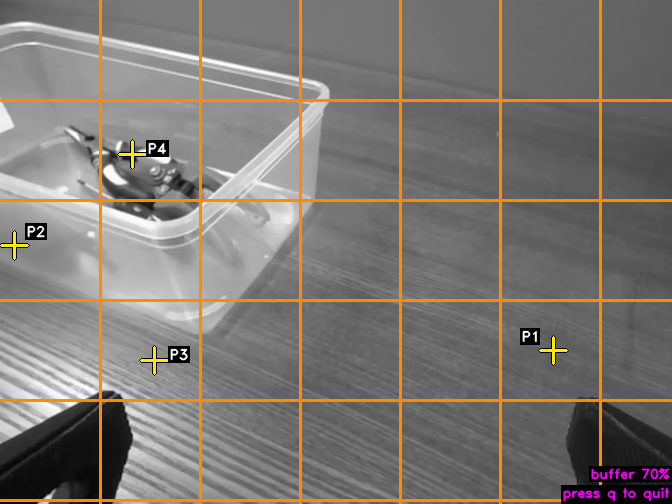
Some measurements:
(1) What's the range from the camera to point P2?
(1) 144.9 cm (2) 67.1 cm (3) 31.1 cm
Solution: 3
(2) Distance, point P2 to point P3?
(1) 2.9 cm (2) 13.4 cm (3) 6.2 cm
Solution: 2
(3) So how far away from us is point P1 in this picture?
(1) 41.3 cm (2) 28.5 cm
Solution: 2
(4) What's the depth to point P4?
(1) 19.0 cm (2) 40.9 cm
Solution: 2
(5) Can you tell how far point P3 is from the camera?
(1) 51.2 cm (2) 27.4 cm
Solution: 2
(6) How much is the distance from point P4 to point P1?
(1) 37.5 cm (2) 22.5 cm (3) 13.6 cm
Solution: 1
